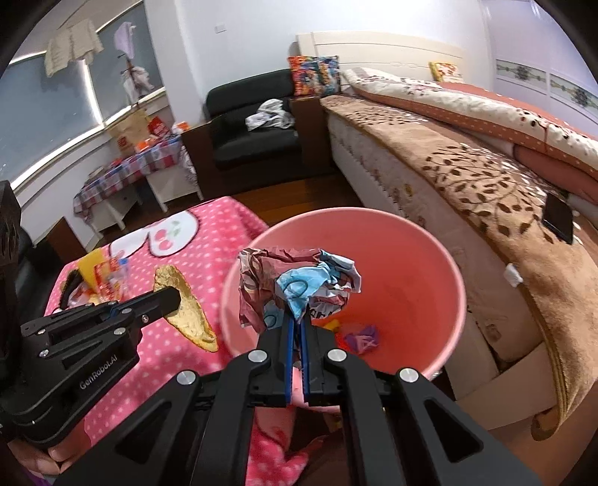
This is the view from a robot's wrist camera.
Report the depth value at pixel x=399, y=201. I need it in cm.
About 61 cm.

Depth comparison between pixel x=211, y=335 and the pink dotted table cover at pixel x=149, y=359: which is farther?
The pink dotted table cover at pixel x=149, y=359.

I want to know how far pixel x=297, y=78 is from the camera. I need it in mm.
About 1342 mm.

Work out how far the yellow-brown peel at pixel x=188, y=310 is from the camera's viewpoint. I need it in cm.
About 15 cm.

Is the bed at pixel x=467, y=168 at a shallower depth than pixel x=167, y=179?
Yes.

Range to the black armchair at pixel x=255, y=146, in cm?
About 129 cm.

